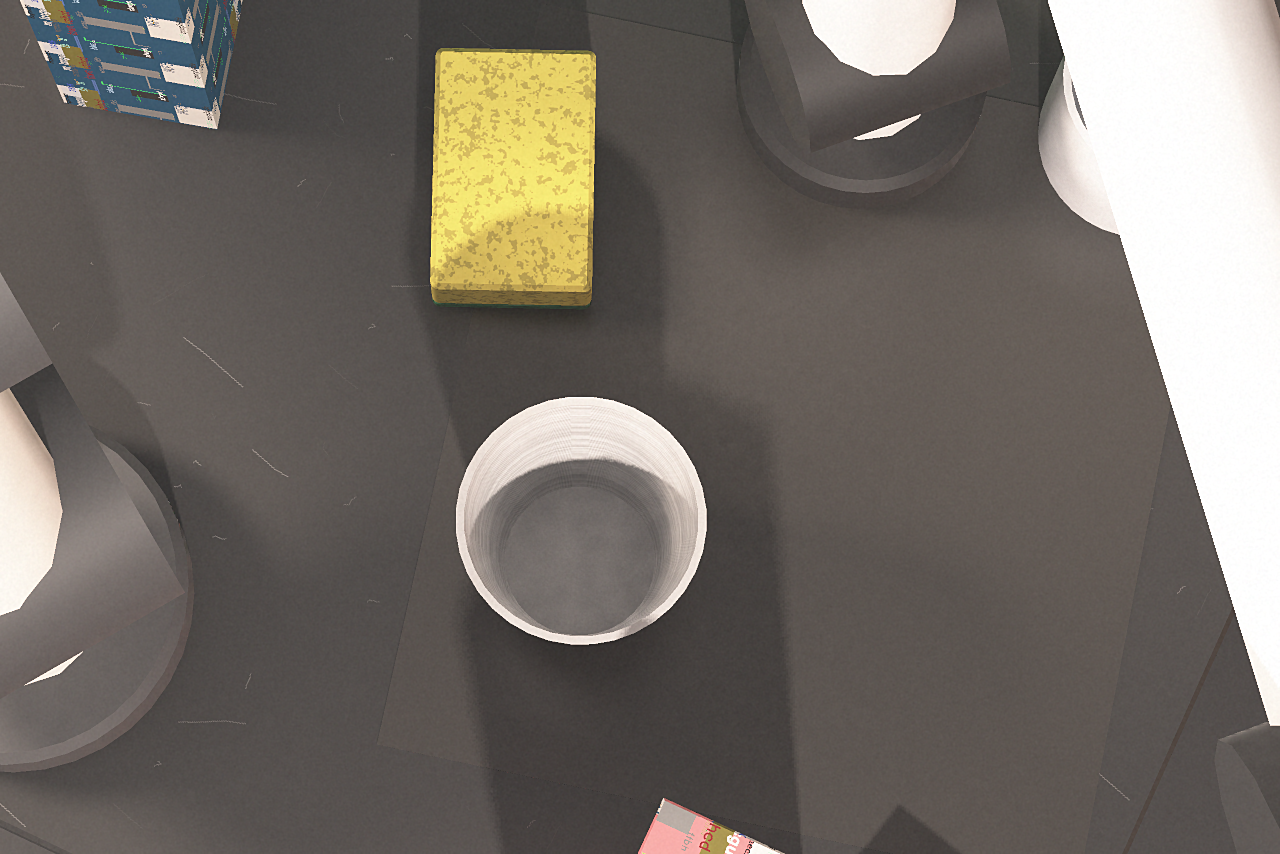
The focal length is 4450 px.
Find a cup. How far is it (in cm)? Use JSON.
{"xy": [581, 520], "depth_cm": 170.5}
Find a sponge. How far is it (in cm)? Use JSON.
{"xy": [513, 178], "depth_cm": 169.6}
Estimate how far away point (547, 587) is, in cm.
170.0
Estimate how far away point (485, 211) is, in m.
1.69
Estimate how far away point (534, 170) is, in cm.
169.7
